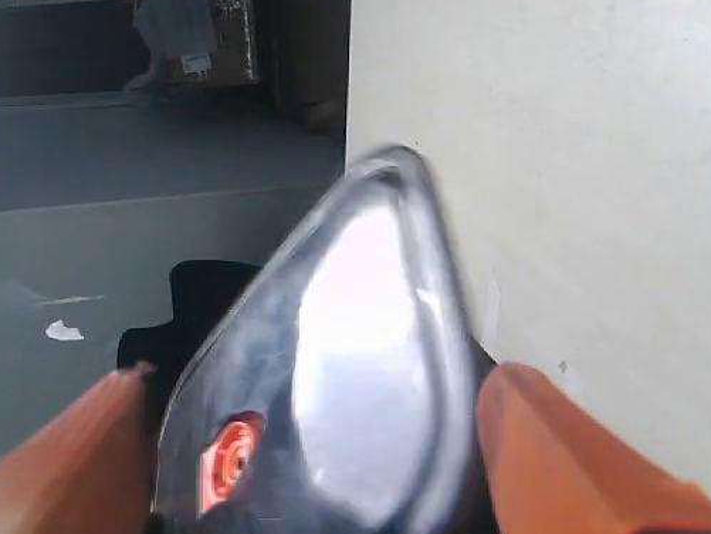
Input: In terms of distance from the camera, does the spot at pixel column 618, row 290 exceed the spot at pixel column 284, row 67? Answer in JSON.
Output: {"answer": false}
Input: The spot at pixel column 48, row 283 and the spot at pixel column 693, row 14: which of them is farther from the lens? Answer in JSON.
Output: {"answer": "spot at pixel column 48, row 283"}
Input: Give the depth of the spot at pixel column 241, row 127 relative to the camera. Give it in meters. Answer in JSON.
Output: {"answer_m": 2.13}
Input: Say how far the spot at pixel column 618, row 290 is from the spot at pixel column 284, row 67. Give it in meters. Answer in JSON.
Output: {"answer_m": 1.63}
Input: Please compute the straight-line distance between the spot at pixel column 693, row 14 and the spot at pixel column 48, row 283. Give it in meters. Answer in JSON.
Output: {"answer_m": 1.48}
Input: Which is farther from the spot the photo was taken from, the spot at pixel column 117, row 104 or the spot at pixel column 215, row 189? Answer in JSON.
Output: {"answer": "spot at pixel column 117, row 104"}
Input: How long would a straight line from the spot at pixel column 117, row 104 to the spot at pixel column 241, row 127 be? Give it in meters. Answer in JSON.
Output: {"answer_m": 0.55}
